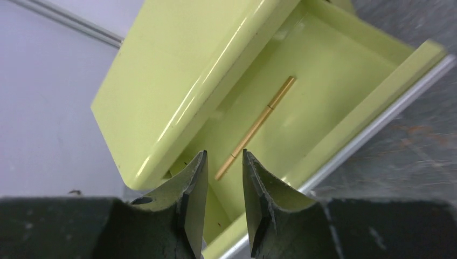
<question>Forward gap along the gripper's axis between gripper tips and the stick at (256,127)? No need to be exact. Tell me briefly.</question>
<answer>The stick at (256,127): 9cm.</answer>
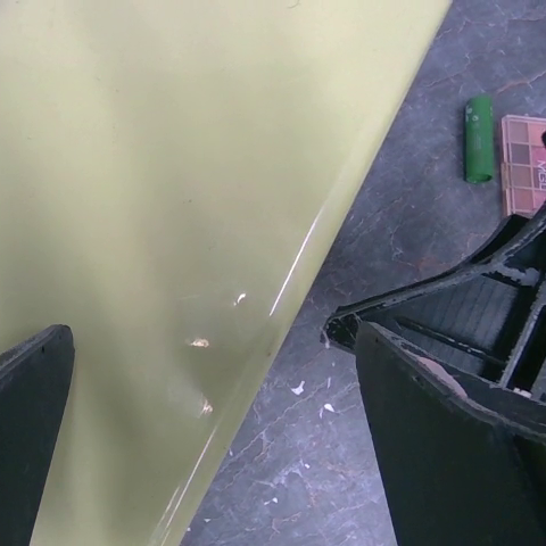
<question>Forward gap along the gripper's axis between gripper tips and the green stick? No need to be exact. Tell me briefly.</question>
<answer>The green stick: 24cm.</answer>
